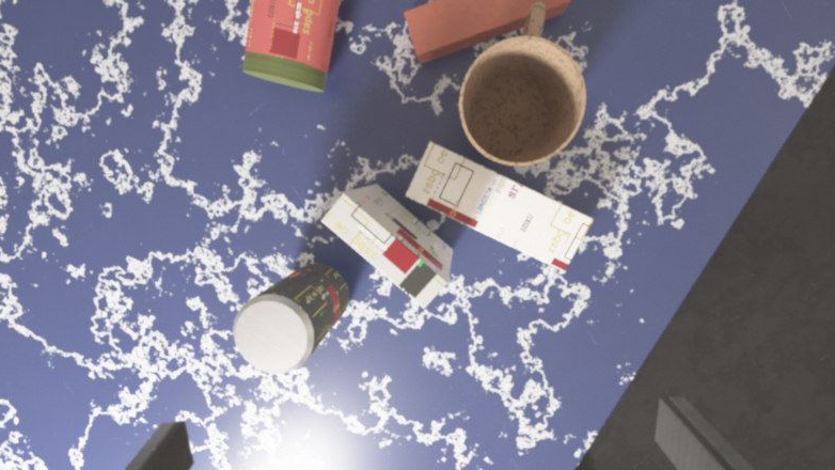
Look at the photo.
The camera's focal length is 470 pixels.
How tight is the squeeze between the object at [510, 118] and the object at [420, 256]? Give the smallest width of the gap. about 8.3 centimetres
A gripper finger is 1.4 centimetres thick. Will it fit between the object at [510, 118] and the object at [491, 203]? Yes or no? no
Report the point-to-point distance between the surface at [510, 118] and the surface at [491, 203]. about 8.4 centimetres
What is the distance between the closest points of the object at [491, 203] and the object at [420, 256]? about 1.5 centimetres
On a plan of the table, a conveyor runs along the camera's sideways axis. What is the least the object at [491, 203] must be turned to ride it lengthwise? about 25°
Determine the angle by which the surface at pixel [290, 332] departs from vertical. about 90°
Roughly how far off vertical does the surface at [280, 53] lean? about 78°
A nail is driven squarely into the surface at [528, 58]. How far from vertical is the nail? about 87°
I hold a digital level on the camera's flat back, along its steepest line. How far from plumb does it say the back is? about 79°
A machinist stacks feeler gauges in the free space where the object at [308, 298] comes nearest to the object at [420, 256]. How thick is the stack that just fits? about 6.7 centimetres
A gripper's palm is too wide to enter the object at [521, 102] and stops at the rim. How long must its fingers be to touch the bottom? about 10.6 centimetres
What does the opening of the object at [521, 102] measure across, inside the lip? about 8.1 centimetres
